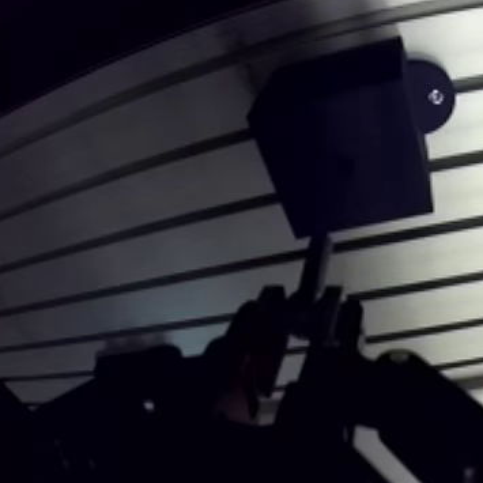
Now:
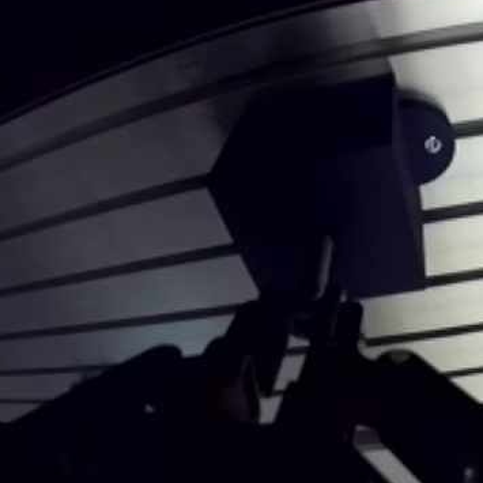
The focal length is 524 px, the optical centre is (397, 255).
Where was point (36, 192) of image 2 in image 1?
[76, 155]
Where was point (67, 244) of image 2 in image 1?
[102, 204]
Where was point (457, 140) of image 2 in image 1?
[457, 95]
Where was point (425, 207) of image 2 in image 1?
[430, 156]
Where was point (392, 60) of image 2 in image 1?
[400, 27]
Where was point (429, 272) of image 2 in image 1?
[435, 215]
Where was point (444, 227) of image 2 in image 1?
[448, 175]
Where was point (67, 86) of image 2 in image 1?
[112, 54]
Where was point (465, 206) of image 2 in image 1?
[466, 156]
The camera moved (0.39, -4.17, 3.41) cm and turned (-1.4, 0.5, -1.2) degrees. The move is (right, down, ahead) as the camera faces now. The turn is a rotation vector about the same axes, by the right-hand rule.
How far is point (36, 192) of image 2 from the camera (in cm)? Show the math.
Match in image 1: (76, 155)
Lens distortion: too large to triangulate
Depth ≈ 27.1 cm
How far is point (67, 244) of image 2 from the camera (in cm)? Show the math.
Match in image 1: (102, 204)
Lens distortion: too large to triangulate
Depth ≈ 30.0 cm
